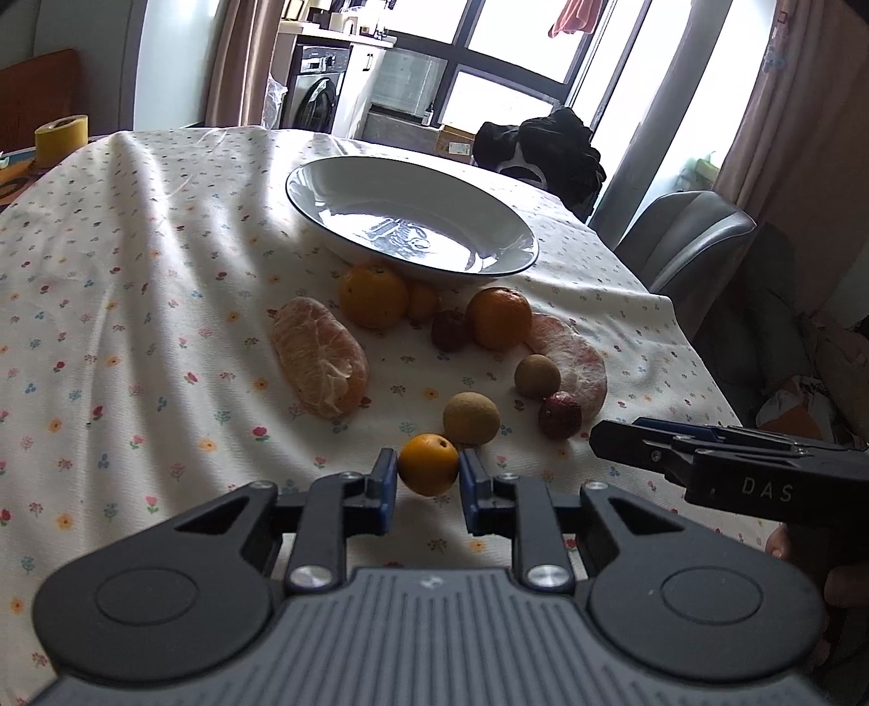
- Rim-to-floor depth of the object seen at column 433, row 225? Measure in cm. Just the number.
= 3.3
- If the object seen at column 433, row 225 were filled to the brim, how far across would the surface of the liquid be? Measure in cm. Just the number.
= 19.6
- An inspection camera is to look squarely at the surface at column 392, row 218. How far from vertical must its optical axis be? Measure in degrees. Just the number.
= 3
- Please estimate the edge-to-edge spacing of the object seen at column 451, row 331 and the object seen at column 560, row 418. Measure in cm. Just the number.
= 5.8
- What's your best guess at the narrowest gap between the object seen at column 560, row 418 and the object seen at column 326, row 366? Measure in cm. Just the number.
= 9.4
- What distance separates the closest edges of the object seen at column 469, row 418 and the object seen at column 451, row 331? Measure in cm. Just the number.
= 5.0
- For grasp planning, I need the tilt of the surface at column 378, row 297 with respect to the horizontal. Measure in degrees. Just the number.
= 55
